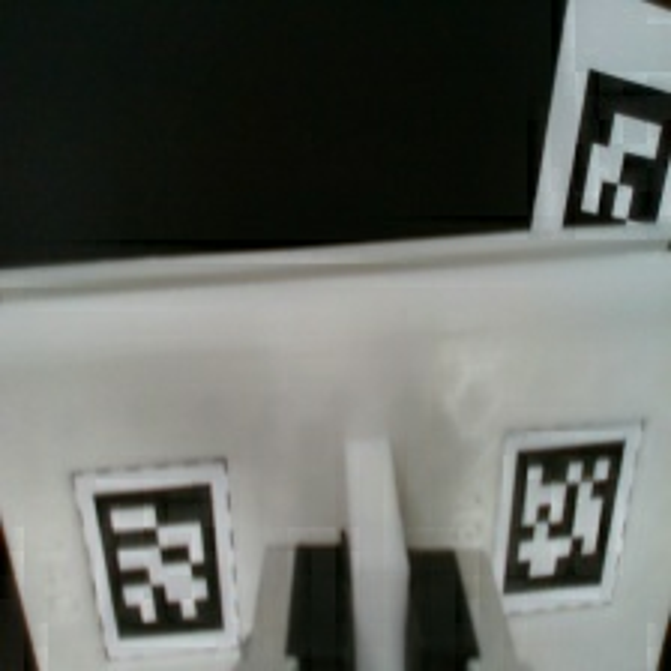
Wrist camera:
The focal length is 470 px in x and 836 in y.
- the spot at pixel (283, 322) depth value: 10.3 cm
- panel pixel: (331, 360)
